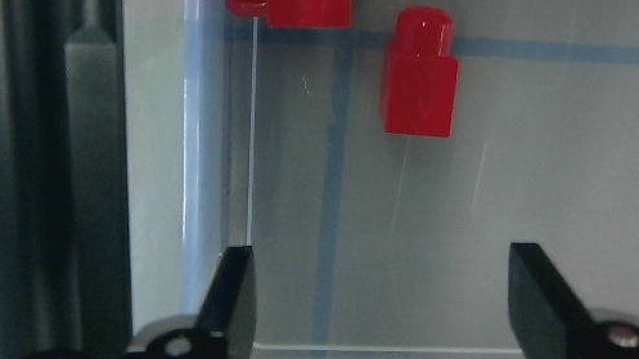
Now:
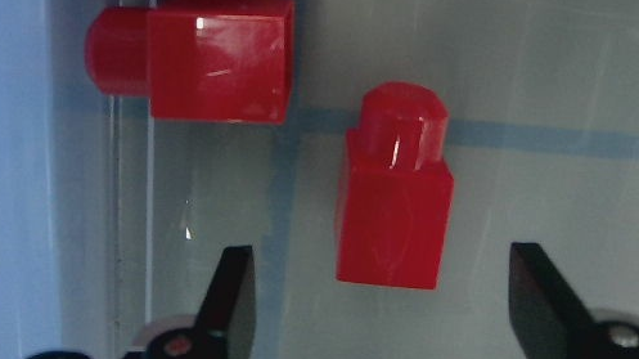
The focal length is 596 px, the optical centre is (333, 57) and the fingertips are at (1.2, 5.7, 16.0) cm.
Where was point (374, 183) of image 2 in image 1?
[408, 67]
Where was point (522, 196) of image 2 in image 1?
[508, 89]
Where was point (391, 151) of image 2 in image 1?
[418, 45]
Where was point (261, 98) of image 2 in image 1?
[337, 12]
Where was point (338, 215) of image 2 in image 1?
[384, 92]
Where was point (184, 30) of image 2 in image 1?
out of view
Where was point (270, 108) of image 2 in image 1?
[342, 18]
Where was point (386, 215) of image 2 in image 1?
[416, 86]
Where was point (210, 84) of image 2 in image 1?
[306, 3]
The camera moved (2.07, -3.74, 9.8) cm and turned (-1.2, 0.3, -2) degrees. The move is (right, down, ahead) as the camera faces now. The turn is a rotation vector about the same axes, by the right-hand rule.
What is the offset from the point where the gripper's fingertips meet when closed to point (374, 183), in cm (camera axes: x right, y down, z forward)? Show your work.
Same point in image 1: (408, 67)
Lens distortion: small
With the camera's turn undone = (408, 67) rotated by (1.2, -0.3, 2) degrees = (405, 57)
Disparity in y = 57 - 183 = -126 px
Pixels from centre = 57 - 57 = 0 px
Depth = (focal length * move down - pixels from centre * move ahead) / disparity = (596 * (-3.74) - 0 * 9.8) / (-126) = (-2229.04 - 0) / (-126) = -2229.04 / (-126) = 17.7 cm
Right of the camera = (x - centre x) * depth / focal length = (374 - 333) * 17.7 / 596 = 1.2 cm
Down from the camera = (y - centre y) * depth / focal length = (183 - 57) * 17.7 / 596 = 3.7 cm
From the fingertips = (right, down, depth) - fingertips = (1.2, 3.7, 17.7) - (1.2, 5.7, 16.0) = (0.0, -2.0, 1.7) cm
Between the fingers? no
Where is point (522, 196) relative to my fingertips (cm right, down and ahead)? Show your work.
Same point in image 1: (508, 89)
Lens distortion: small
With the camera's turn undone = (508, 89) rotated by (1.2, -0.3, 2) degrees = (503, 82)
Disparity in y = 82 - 196 = -114 px
Pixels from centre = 82 - 57 = 25 px
Depth = (focal length * move down - pixels from centre * move ahead) / disparity = (596 * (-3.74) - 25 * 9.8) / (-114) = (-2229.04 - 245) / (-114) = -2474.04 / (-114) = 21.7 cm
Right of the camera = (x - centre x) * depth / focal length = (522 - 333) * 21.7 / 596 = 6.9 cm
Down from the camera = (y - centre y) * depth / focal length = (196 - 57) * 21.7 / 596 = 5.1 cm
From the fingertips = (right, down, depth) - fingertips = (6.9, 5.1, 21.7) - (1.2, 5.7, 16.0) = (5.7, -0.6, 5.7) cm
Between the fingers? no
